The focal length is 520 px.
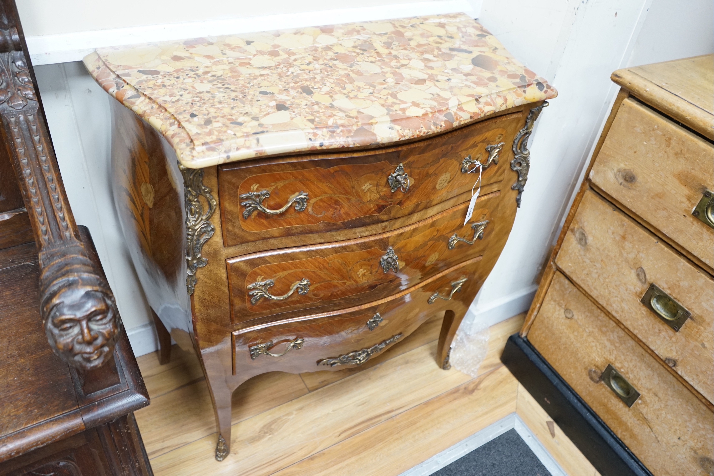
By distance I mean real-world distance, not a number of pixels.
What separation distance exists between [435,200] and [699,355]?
59 cm

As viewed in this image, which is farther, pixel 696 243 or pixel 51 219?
pixel 696 243

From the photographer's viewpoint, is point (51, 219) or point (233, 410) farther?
point (233, 410)

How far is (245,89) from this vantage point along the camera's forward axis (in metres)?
0.80

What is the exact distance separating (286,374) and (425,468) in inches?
17.1

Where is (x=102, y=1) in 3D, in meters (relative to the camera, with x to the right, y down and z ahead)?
(-0.42, -0.40, 0.88)

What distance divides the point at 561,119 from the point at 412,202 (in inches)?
20.9

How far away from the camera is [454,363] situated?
4.92 ft

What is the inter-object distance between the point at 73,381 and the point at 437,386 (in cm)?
99

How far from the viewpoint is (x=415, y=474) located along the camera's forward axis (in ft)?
4.11

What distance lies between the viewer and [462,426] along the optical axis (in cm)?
136

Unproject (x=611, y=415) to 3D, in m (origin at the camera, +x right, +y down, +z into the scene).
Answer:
(0.61, 0.42, 1.25)

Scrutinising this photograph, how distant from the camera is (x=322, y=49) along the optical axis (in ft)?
3.15

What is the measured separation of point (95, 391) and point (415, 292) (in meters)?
0.61

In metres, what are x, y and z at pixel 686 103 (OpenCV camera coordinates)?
(0.57, -0.23, 0.90)

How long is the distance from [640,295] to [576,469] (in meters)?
0.51

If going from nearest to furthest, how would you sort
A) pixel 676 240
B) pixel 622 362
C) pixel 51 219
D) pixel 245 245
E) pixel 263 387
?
pixel 51 219 < pixel 245 245 < pixel 676 240 < pixel 622 362 < pixel 263 387

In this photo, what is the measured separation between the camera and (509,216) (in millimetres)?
1097

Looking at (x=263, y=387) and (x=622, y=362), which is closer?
(x=622, y=362)

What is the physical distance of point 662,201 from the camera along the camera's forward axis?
977mm

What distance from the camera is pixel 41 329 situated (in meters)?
0.75

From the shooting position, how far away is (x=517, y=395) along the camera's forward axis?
1.46m

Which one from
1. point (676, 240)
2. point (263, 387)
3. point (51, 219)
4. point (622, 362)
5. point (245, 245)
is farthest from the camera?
point (263, 387)
